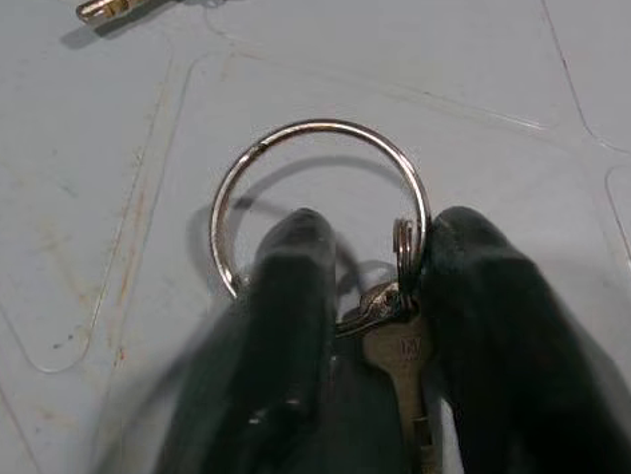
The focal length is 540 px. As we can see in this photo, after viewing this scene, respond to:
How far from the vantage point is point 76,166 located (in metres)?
0.121

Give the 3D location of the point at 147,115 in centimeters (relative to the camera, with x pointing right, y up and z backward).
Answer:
(-4.1, 3.0, -13.2)

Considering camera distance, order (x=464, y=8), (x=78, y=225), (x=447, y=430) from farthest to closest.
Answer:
(x=464, y=8) > (x=78, y=225) > (x=447, y=430)

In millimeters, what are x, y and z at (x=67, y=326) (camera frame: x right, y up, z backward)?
(-46, -16, -104)

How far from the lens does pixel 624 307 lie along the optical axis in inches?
4.95

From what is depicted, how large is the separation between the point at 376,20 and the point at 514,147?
59 mm

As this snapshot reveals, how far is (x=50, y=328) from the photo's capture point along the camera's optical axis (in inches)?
4.08

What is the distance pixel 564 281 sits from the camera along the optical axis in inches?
4.97

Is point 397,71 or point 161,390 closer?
point 161,390

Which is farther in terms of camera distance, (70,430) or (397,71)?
(397,71)

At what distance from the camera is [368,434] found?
0.095 metres

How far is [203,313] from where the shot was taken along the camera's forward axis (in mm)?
109

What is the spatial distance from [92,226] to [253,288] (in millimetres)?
55

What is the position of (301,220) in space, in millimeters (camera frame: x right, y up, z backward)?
(-3, 3, -102)

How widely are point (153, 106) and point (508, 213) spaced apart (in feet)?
0.303

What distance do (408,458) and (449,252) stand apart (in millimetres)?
36

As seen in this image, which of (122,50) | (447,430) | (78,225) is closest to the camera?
(447,430)

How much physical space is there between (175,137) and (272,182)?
2.6cm

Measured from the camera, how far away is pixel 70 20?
144mm

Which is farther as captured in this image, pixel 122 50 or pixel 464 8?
pixel 464 8

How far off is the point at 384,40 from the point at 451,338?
0.363 ft

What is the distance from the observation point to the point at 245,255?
0.380ft

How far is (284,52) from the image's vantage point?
5.97 inches
